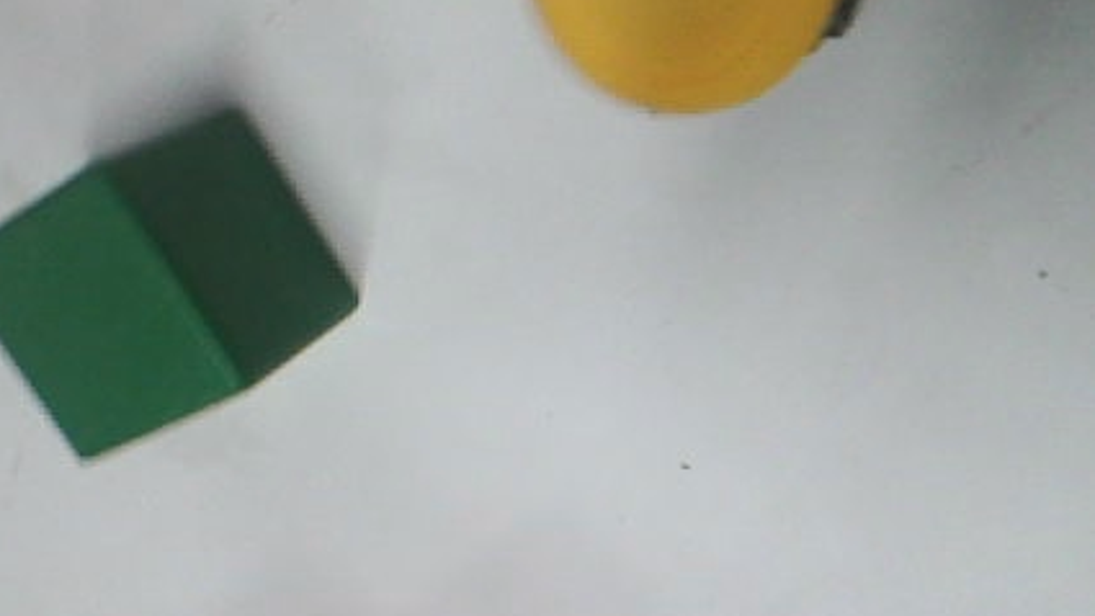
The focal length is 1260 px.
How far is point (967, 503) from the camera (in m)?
0.23
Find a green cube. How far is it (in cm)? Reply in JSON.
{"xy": [166, 279], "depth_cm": 22.0}
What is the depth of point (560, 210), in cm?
23.9
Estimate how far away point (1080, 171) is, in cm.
20.1
